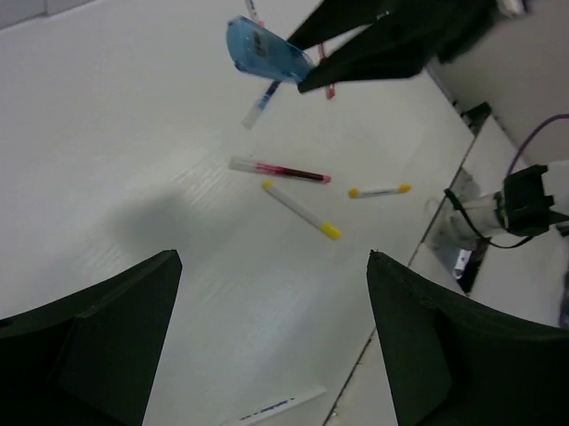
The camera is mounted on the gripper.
From where the picture was taken, the point at (160,101) is about 40 cm away.
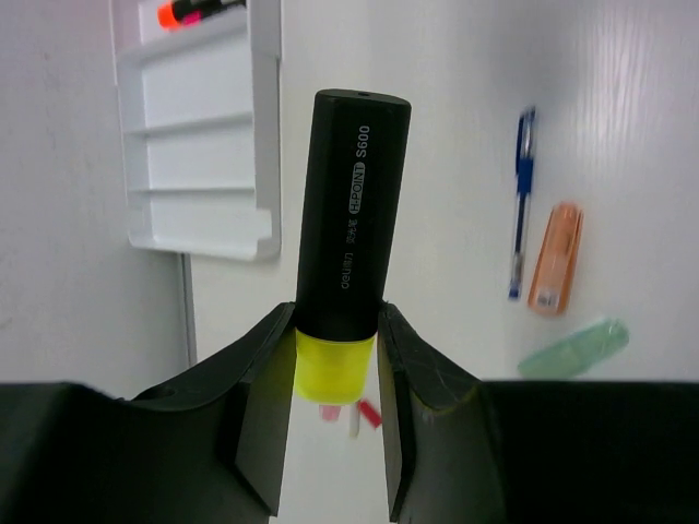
From where the picture was taken, the point at (573,277) is about 33 cm away.
